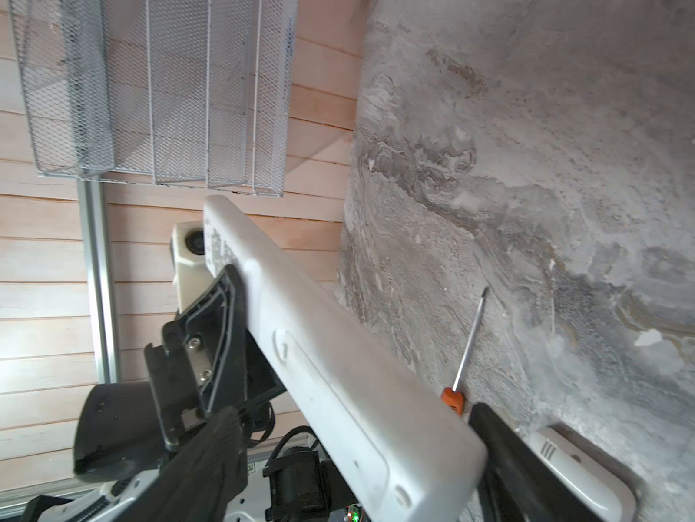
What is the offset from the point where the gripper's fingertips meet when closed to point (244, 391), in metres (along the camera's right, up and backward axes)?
(-0.059, -0.022, -0.075)

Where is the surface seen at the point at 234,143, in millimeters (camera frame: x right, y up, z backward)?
(-192, 186, -493)

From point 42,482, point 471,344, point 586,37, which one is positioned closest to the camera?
point 586,37

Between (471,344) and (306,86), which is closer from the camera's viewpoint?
(471,344)

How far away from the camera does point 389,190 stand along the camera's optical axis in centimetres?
41.5

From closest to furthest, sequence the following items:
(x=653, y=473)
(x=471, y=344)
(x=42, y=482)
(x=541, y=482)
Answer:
(x=541, y=482), (x=653, y=473), (x=471, y=344), (x=42, y=482)

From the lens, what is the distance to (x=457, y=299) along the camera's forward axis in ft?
0.937

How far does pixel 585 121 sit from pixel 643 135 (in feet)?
0.112

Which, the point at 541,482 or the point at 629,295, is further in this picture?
the point at 629,295

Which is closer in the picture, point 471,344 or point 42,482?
point 471,344

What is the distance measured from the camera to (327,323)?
107 millimetres

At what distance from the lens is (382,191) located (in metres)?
0.436

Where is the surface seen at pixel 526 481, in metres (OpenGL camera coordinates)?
(0.040, -0.046, -0.066)

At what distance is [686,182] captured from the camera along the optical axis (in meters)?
0.140

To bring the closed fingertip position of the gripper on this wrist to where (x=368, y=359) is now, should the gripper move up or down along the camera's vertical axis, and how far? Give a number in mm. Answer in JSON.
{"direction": "up", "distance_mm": 19}

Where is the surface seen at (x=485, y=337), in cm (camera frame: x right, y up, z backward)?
(12.0, -6.3, -25.3)

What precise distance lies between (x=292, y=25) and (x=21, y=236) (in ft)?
1.786

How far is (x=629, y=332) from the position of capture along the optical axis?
0.160 metres

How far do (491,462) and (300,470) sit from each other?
412 mm

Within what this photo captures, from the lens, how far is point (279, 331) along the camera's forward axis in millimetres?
122

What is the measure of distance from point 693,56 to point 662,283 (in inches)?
4.12

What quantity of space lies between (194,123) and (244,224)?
41.6 centimetres

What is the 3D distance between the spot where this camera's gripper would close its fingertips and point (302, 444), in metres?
0.465

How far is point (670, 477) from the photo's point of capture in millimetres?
144

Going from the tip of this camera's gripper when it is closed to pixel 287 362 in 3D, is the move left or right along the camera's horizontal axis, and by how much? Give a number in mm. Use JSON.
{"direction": "left", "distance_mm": 25}

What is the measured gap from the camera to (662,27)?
14.9 centimetres
